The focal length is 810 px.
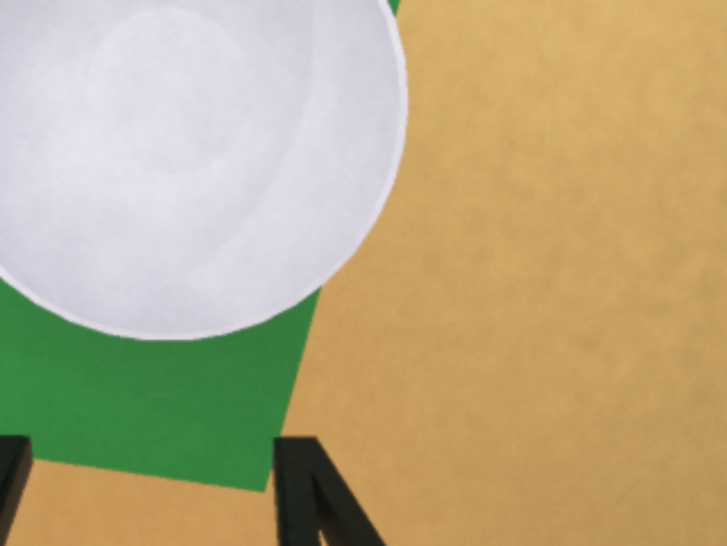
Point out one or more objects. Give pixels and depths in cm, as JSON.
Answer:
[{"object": "bowl", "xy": [161, 96], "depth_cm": 35.9}]

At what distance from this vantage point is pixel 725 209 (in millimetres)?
1555

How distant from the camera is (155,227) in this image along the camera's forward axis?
0.368 metres

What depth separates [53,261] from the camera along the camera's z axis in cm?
33.2

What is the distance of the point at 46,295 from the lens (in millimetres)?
316

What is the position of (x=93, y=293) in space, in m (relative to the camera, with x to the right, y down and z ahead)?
(-0.115, 0.009, 0.335)

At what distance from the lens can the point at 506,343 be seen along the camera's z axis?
5.129 ft

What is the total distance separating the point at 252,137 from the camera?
373mm

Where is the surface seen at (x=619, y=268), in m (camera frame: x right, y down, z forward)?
(0.457, -0.009, 1.555)

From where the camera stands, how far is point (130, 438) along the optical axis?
1.380ft

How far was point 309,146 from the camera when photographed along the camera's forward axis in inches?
14.36
